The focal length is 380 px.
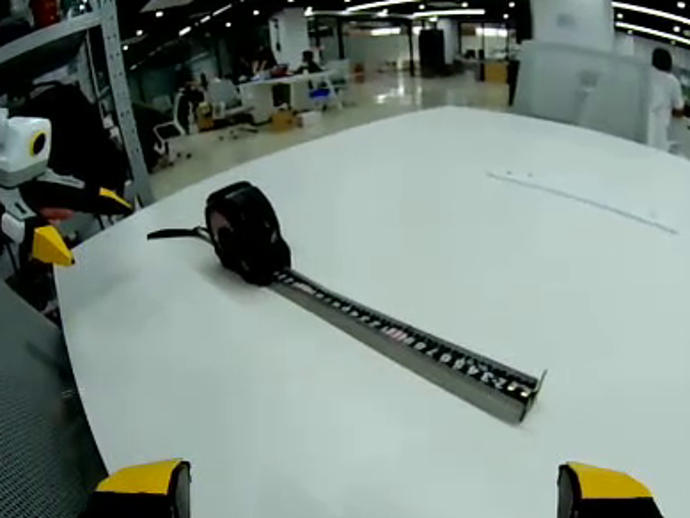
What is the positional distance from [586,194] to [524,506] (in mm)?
413

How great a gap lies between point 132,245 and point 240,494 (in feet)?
1.39

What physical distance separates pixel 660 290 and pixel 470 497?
0.26 metres

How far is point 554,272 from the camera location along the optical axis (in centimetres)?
28.8

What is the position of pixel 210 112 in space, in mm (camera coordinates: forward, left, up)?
(4808, 1926, 2073)

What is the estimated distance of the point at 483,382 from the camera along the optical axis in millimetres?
199

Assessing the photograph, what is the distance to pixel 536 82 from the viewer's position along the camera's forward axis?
99.8 cm

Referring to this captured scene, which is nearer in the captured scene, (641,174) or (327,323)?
(327,323)

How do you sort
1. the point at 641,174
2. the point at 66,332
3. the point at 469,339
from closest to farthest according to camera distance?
the point at 469,339 < the point at 66,332 < the point at 641,174

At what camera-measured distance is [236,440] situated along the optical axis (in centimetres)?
19.6

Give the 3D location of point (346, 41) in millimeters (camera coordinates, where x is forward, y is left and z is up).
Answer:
(5305, 33, 3479)

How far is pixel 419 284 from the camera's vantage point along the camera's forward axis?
0.30 meters

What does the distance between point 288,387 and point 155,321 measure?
157 millimetres

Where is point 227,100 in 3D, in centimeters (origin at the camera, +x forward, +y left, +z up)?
(483.2, 168.4, 225.3)

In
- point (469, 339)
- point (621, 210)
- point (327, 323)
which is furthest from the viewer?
point (621, 210)

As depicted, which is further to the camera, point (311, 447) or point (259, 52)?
point (259, 52)

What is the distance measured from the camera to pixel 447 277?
0.30 meters

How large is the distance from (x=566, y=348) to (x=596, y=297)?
0.07 metres

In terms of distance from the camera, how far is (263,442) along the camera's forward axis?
19.4 centimetres

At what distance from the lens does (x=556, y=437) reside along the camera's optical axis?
0.17m

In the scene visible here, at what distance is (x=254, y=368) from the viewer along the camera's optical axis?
9.66 inches

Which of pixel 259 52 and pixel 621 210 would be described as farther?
pixel 259 52

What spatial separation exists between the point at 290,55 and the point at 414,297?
19.911ft
